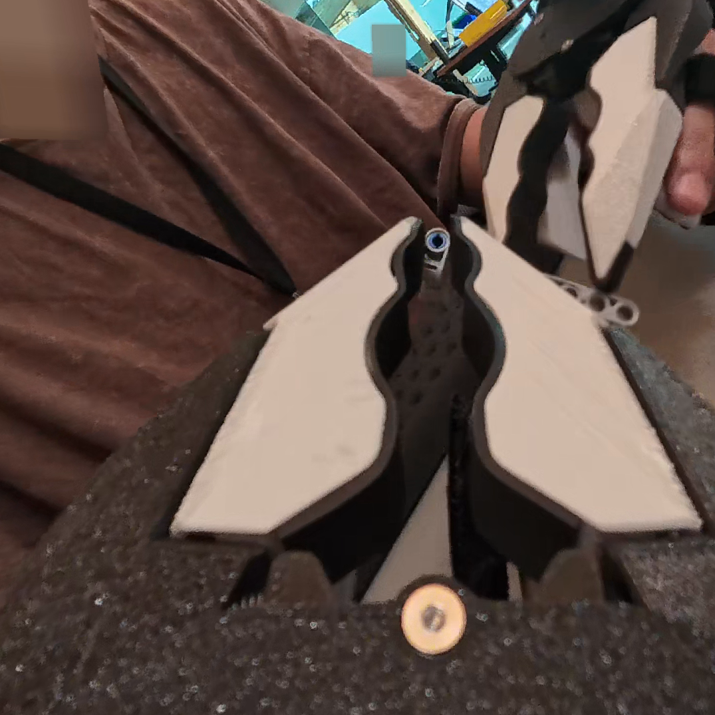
Of the surface at (418, 231) and the surface at (481, 336), the one in front from the camera's view is the surface at (481, 336).
The distance of the short white peg at (435, 250) from the surface at (515, 123) is about 10.1 cm.
The straight-line distance between the surface at (592, 95) and the surface at (274, 271) is 27.2 cm.
Comparing how far the surface at (274, 271) and the short white peg at (435, 250) are from the camera, the nearer is the short white peg at (435, 250).
In this image, the depth of the surface at (515, 123) is roughly 20.1 cm.
Looking through the camera, the surface at (179, 471) is about 7.8 cm away.
In camera coordinates, the surface at (698, 262) has a depth of 25.6 cm.
Measured from the camera, the surface at (592, 95) is 17.1 cm away.
